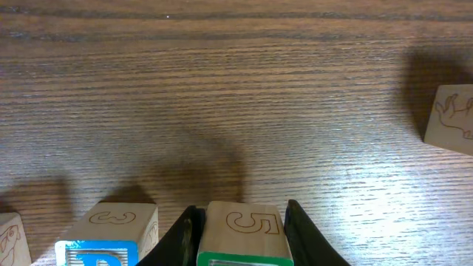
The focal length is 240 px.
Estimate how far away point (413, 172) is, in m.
0.124
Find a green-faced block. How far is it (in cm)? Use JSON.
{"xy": [240, 233], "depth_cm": 8.4}
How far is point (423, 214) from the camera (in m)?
0.129
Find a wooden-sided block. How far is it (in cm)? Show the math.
Position in the image: (451, 111)
Opposite edges: (448, 85), (448, 149)
Apparent size = 149 - 85 = 64 px
Physical size: about 3.0 cm
Depth = focal length * physical size / apparent size = 240 * 3.0 / 64 = 11.2 cm
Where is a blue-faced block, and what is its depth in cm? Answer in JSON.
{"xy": [110, 226], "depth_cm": 9.8}
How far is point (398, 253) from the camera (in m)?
0.132
